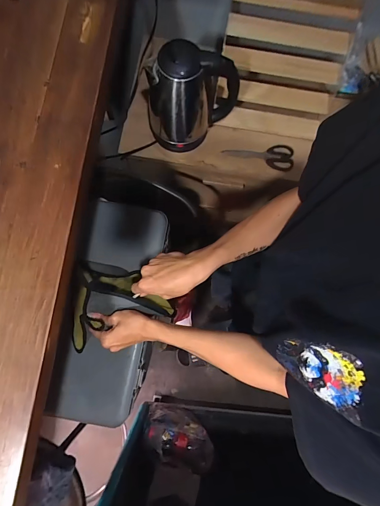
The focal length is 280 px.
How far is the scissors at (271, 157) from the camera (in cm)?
76.3
